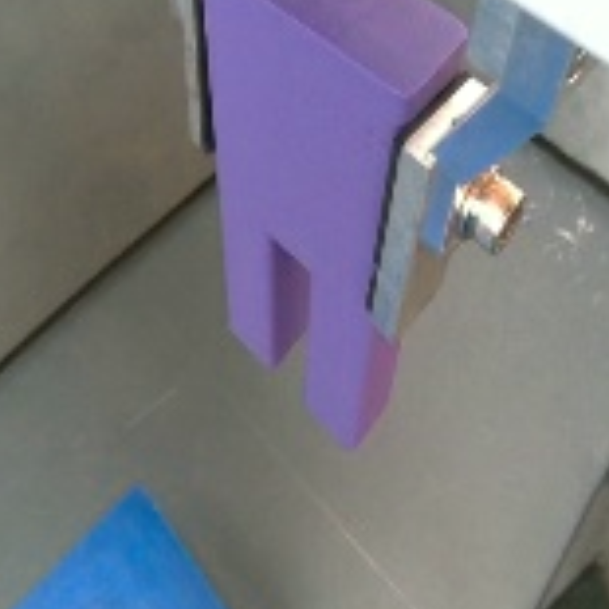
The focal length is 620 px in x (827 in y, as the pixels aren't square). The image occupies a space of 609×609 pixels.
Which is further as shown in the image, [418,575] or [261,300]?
[418,575]

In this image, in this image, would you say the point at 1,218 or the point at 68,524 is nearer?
the point at 68,524

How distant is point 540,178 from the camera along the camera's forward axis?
0.411 m

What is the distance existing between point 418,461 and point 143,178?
0.630 ft

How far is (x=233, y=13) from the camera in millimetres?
128

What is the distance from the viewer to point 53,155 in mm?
319

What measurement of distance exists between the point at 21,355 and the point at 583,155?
13.91 inches

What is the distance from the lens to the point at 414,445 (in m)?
0.312

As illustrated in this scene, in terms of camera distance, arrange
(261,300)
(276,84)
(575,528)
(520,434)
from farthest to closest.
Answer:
(520,434)
(575,528)
(261,300)
(276,84)

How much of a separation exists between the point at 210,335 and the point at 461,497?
14.3cm

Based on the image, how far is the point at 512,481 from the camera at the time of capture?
30.7 cm

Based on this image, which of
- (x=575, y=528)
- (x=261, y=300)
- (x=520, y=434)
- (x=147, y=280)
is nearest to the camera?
(x=261, y=300)

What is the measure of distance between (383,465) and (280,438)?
0.169ft

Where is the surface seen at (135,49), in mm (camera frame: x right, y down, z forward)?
(-96, -108, 345)

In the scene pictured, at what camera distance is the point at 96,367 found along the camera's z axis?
1.043ft

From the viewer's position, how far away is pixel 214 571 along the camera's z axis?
0.899 ft

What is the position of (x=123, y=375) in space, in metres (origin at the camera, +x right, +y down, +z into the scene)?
(-0.095, 0.028, 0.317)

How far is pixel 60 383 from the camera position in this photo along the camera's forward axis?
31.2cm

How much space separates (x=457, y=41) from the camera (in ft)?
0.376

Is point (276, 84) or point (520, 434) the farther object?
point (520, 434)

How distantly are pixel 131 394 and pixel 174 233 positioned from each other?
86mm

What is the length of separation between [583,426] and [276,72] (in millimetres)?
262

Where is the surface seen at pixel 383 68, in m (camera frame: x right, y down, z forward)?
(0.014, -0.032, 0.112)
